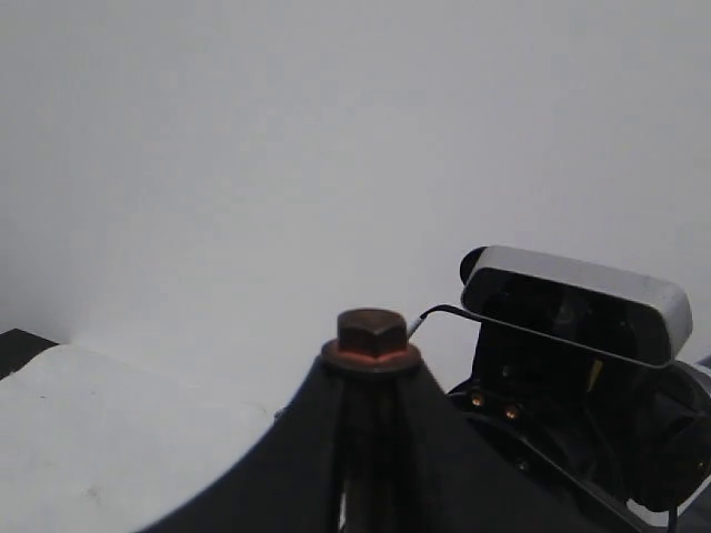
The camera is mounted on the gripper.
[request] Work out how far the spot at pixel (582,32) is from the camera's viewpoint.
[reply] about 18.1 inches
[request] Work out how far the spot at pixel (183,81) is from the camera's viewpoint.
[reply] about 22.3 inches
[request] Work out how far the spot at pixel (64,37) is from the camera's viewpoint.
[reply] about 22.7 inches
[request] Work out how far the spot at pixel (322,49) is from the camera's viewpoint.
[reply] about 20.7 inches
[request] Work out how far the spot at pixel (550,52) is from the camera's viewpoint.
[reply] about 18.5 inches
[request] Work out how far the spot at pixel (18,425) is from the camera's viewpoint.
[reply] about 22.0 inches
